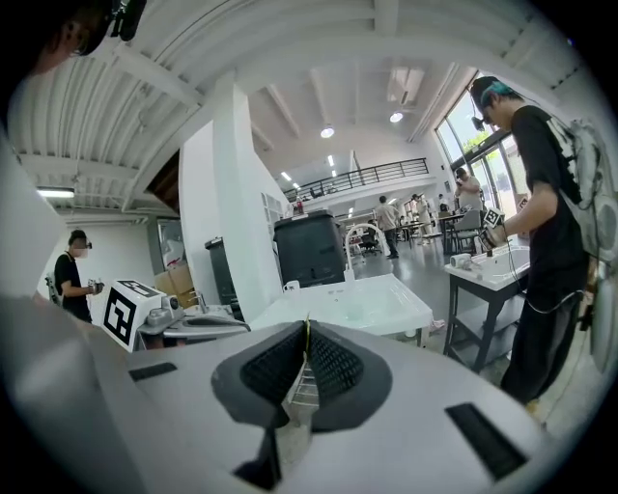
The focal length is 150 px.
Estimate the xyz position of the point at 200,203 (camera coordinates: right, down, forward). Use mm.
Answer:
(-1226, -509, 1380)

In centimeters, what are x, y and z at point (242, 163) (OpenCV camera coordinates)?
(-42.2, -53.8, 80.3)

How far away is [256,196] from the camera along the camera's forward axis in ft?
2.97

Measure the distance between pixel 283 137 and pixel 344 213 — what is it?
13.555 ft

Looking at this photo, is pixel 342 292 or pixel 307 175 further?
pixel 307 175

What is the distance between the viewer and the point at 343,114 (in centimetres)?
422.4

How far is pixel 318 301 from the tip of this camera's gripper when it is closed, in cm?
73.0

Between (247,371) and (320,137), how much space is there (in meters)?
6.78

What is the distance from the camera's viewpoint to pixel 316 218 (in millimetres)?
1127

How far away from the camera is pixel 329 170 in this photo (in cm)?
598.8

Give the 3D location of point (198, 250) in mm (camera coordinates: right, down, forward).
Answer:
(-1157, 23, 1308)

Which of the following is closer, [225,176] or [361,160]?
[225,176]

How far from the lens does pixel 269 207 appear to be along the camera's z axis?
2.54m

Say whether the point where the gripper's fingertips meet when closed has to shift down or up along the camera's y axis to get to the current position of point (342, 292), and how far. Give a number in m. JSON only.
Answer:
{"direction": "down", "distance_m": 0.198}

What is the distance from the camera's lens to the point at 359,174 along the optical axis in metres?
5.66

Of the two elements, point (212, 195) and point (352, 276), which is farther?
point (212, 195)

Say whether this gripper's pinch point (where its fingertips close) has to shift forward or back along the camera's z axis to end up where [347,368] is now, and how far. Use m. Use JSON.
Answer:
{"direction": "back", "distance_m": 0.046}

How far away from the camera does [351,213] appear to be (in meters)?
6.07

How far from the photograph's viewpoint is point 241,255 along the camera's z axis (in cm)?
79.6

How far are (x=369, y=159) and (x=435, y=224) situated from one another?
374.0 centimetres

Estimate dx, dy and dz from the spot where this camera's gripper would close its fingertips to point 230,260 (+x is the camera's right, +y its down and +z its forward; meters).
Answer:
(-0.473, 0.025, 0.714)

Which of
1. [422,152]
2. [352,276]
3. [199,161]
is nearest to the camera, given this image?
[352,276]

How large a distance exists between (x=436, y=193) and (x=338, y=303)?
6.62m

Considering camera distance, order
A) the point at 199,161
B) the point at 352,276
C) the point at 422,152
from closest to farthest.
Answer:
the point at 352,276 → the point at 199,161 → the point at 422,152

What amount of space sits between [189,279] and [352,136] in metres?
7.09

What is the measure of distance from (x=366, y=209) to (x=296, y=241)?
5.73m

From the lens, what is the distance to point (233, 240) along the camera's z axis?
0.80 metres
